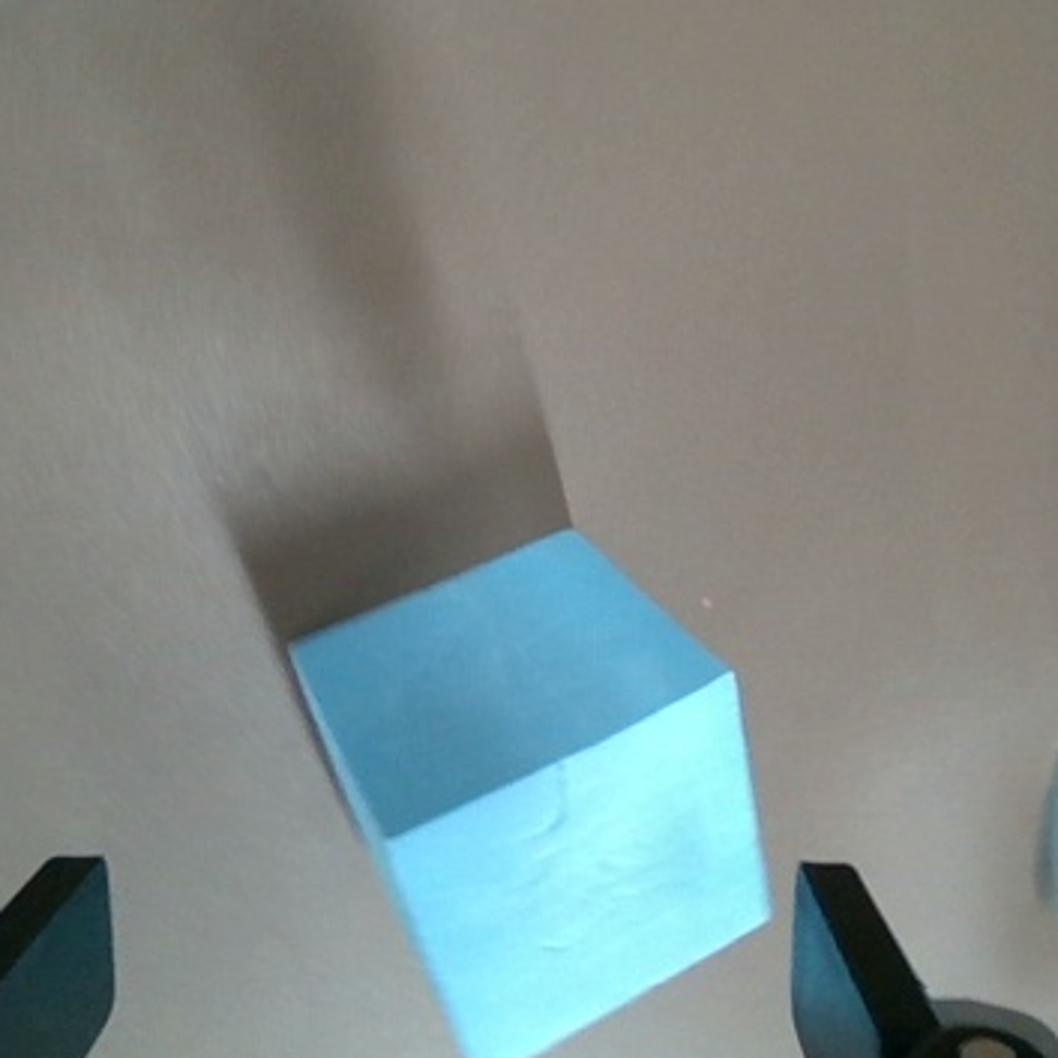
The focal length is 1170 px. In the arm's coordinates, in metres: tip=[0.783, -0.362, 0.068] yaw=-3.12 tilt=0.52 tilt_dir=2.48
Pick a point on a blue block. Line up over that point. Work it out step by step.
Blue block: pixel (531, 738)
Spot straight below the gripper: (423, 874)
Offset right in the picture ≈ 0.021 m
Offset up in the picture ≈ 0.014 m
Picture right, in the arm's axes = (cos(yaw), sin(yaw)) = (cos(-3.12), sin(-3.12)) = (-1.000, -0.022)
Picture up, in the arm's axes = (-sin(yaw), cos(yaw)) = (0.022, -1.000)
Move = offset right · picture right + offset up · picture up = 0.021 · (-1.000, -0.022) + 0.014 · (0.022, -1.000) = (-0.021, -0.014) m
Target = tip + move = (0.783, -0.362) + (-0.021, -0.014) = (0.762, -0.376) m
Distance to move = √((-0.021)² + (-0.014)²) = 0.025 m
Lined up already (within 0.02 m)? 0.025 ≥ 0.02, so no
